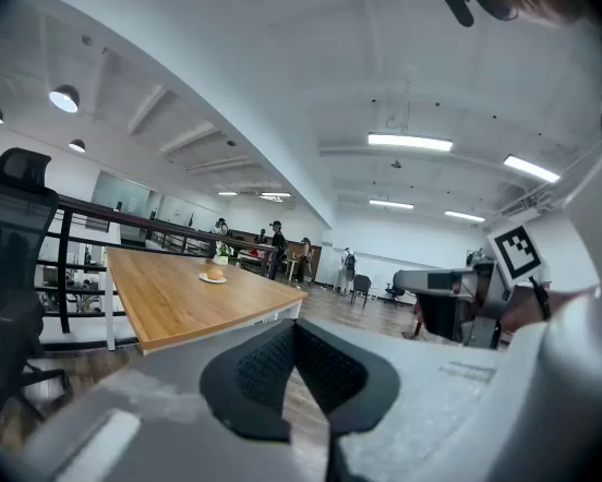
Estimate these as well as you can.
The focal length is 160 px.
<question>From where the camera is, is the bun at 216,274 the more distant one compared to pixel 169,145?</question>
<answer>No.</answer>
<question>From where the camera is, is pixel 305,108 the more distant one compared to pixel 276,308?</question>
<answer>Yes.</answer>
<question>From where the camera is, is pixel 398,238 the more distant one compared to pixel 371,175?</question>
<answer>Yes.</answer>
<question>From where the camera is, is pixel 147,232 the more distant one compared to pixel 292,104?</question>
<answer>Yes.</answer>
